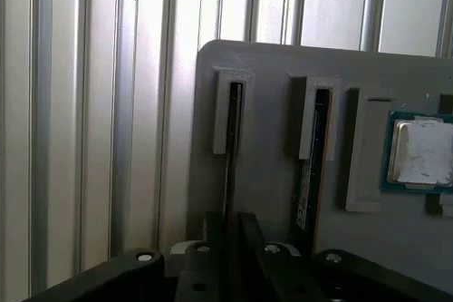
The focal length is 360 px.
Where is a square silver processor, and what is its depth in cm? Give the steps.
Location: (425, 141)
Opposite edges: (420, 188), (429, 117)
Size in the image = sqrt((429 - 420)^2 + (188 - 117)^2) = 72 px
True size: about 3.3 cm
Depth = focal length * true size / size in the image = 360 * 3.3 / 72 = 16.5 cm
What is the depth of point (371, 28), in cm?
17.2
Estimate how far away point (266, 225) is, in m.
0.174
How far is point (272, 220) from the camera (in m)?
0.173
